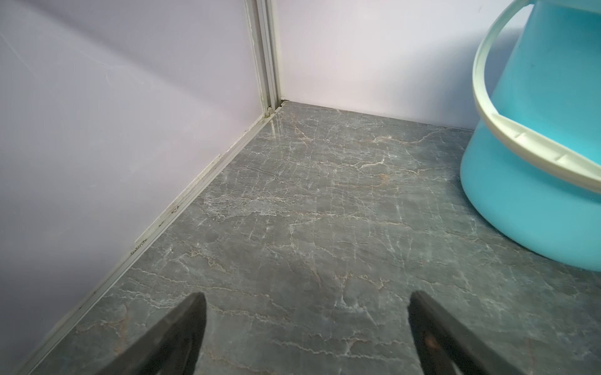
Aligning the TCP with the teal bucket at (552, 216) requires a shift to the right.
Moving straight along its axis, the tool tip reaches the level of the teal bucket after 8 centimetres.
